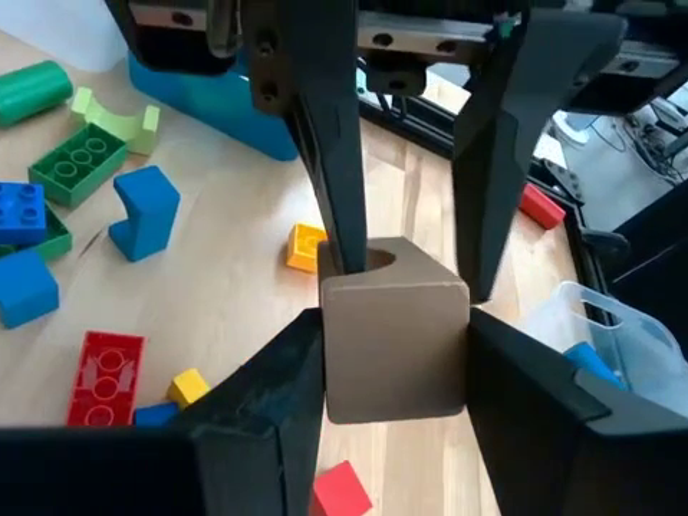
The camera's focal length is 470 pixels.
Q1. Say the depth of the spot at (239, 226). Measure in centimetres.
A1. Estimated at 38.5 centimetres.

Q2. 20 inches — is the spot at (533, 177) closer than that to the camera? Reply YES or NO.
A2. NO.

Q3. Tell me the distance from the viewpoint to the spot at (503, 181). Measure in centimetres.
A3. Roughly 12.3 centimetres from the viewpoint.

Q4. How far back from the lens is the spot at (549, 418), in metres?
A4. About 0.064 metres from the camera.

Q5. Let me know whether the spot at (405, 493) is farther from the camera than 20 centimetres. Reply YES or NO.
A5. YES.

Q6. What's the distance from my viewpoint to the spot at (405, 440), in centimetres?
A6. Around 34.0 centimetres.

